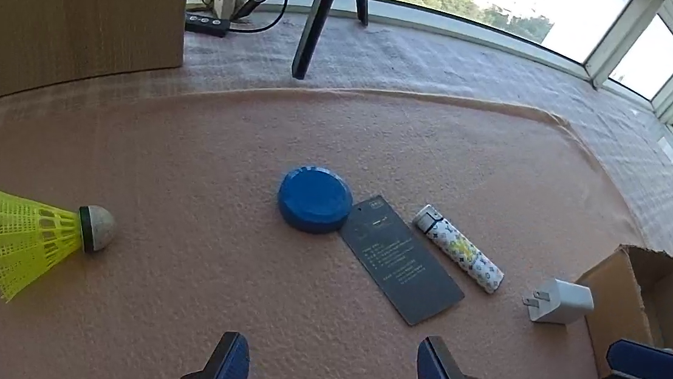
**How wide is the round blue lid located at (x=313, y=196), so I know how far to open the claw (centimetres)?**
Roughly 5 centimetres.

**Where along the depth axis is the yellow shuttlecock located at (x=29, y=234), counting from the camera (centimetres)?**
Roughly 15 centimetres.

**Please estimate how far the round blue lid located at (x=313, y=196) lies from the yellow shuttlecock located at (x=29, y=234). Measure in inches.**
Roughly 7 inches.

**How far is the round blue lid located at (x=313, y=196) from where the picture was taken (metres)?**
Roughly 0.25 metres.

